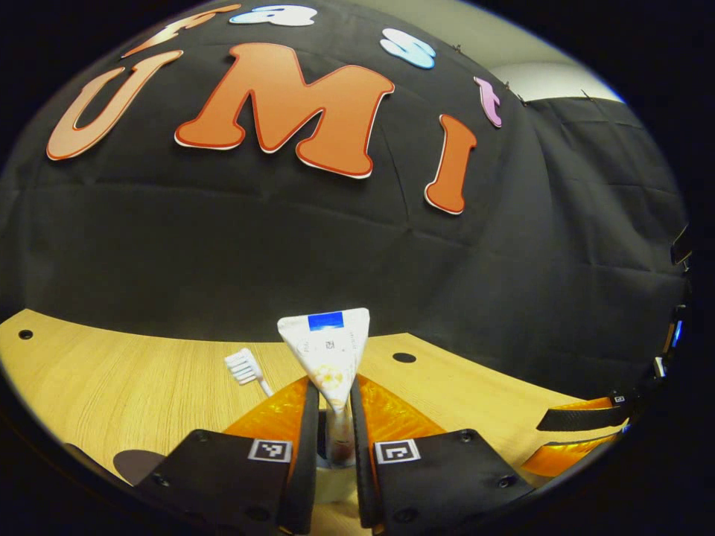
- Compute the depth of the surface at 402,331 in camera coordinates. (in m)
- 0.647 m.
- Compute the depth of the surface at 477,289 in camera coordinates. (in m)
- 0.676 m.
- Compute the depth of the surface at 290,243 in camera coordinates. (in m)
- 0.416 m.
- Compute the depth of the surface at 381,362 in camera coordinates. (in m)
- 0.443 m.
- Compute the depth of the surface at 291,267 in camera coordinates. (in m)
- 0.432 m.
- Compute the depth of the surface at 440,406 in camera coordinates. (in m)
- 0.300 m.
